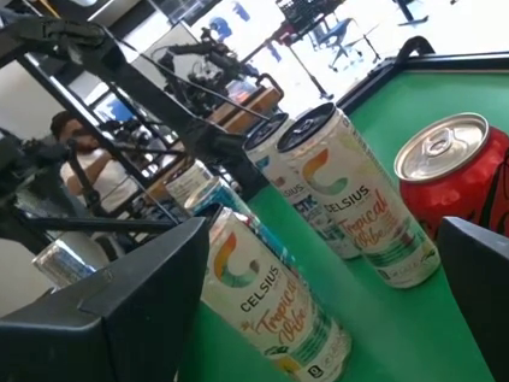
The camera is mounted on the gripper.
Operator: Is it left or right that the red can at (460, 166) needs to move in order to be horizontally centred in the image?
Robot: Left.
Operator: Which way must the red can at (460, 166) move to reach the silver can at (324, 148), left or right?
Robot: Left.
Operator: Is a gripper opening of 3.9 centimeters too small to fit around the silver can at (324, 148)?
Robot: Yes.
